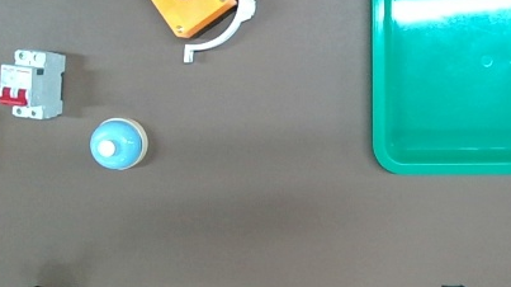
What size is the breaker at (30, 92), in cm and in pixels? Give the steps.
Actual size ≈ 7.5 cm
Endpoints: (29, 117), (33, 51)
Size in pixels = √((33 − 29)² + (117 − 51)²) = 66 px
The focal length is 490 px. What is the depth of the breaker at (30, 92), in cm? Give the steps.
Distance from the camera = focal length × actual size / size in pixels = 490 × 7.5 / 66 = 55.7 cm
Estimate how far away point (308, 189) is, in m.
0.61
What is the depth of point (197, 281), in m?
0.63
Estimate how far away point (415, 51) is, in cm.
58.0
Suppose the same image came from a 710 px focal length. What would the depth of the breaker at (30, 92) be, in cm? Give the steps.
Distance from the camera = focal length × actual size / size in pixels = 710 × 7.5 / 66 = 80.7 cm
